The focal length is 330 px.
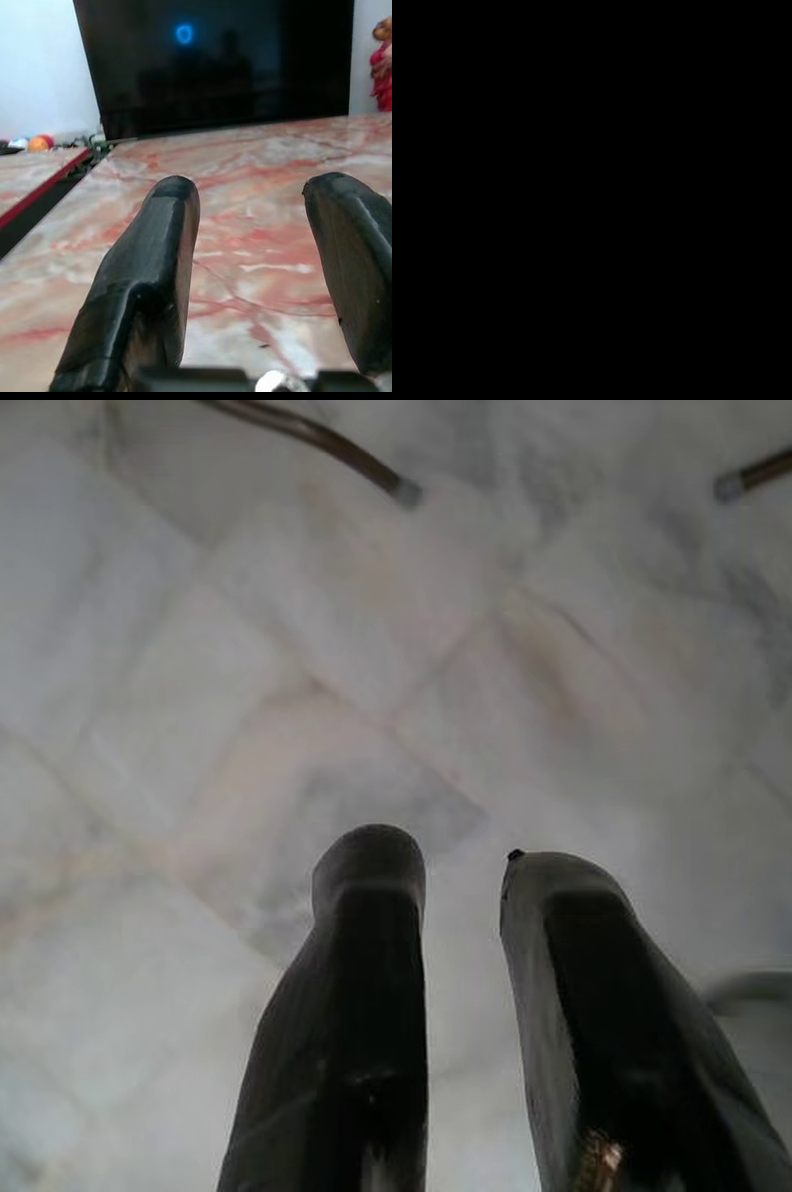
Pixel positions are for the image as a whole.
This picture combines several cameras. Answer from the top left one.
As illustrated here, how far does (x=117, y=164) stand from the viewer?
30.85 inches

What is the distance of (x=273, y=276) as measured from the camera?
1.084ft

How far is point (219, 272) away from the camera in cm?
35.0

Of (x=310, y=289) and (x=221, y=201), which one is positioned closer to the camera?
(x=310, y=289)

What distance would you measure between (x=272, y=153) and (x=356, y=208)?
2.110 ft

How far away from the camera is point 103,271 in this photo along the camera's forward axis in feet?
0.206

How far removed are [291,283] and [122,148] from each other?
70.2 centimetres

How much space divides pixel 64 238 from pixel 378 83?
1.298 meters

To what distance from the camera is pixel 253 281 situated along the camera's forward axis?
0.328m

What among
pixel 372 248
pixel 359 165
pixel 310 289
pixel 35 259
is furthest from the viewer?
pixel 359 165

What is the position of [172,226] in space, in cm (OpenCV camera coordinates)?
(-0.5, 0.6, 6.7)

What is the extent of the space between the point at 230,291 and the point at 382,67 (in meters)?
1.244

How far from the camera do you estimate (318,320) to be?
0.890 ft

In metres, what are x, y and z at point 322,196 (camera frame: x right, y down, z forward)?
(0.033, 0.000, 0.085)

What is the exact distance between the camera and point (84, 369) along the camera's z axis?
51 mm

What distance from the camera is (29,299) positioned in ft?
1.168

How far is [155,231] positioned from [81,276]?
0.345 m

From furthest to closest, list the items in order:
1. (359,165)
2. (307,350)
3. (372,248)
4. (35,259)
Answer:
(359,165), (35,259), (307,350), (372,248)

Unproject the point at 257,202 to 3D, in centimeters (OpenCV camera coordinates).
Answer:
(9.3, 0.9, 48.9)

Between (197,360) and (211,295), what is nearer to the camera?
(197,360)

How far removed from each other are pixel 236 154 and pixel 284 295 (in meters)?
0.459

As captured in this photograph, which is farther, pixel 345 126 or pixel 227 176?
pixel 345 126

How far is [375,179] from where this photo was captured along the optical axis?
0.506 metres
